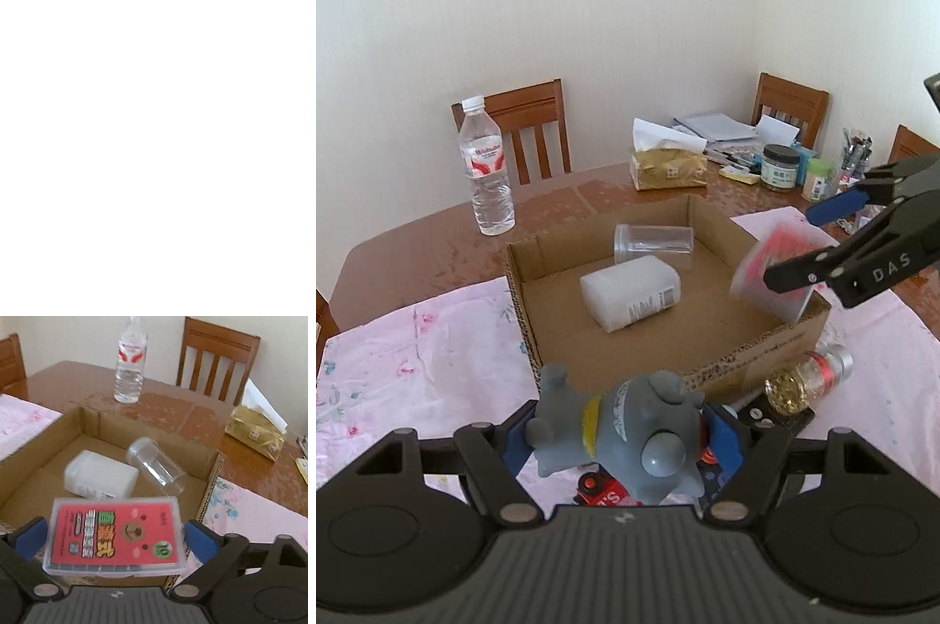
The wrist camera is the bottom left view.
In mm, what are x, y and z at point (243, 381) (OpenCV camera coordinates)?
(461, -435, 1081)

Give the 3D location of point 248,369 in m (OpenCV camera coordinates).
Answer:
(0.485, -0.484, 1.042)

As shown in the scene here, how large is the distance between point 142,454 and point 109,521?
0.214m

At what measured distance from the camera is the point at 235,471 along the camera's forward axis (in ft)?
1.417

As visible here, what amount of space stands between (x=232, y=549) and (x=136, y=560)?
5.5cm

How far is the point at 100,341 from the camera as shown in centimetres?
129.3

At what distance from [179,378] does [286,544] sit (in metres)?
1.225

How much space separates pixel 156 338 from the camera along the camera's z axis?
1.175 meters

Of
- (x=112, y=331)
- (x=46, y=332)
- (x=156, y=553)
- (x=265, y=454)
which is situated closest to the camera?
(x=156, y=553)

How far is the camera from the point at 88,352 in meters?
1.369

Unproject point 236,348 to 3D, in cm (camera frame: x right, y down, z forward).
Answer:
(42.4, -58.1, 101.0)

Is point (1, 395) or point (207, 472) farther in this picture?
point (1, 395)

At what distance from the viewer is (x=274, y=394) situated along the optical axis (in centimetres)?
112.3

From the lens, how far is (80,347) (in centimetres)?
136.6

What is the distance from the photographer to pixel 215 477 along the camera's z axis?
0.303 meters

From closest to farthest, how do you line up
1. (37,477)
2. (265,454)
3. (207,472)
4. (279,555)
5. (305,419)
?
1. (279,555)
2. (37,477)
3. (207,472)
4. (265,454)
5. (305,419)

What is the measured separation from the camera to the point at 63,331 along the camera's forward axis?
52.04 inches

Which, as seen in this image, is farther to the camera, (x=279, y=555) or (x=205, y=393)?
(x=205, y=393)

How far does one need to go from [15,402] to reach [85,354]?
1.089 meters

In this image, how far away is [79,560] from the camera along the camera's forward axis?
115mm

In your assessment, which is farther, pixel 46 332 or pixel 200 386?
pixel 46 332

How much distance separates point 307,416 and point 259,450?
36.81 inches

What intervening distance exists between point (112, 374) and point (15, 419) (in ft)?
1.080
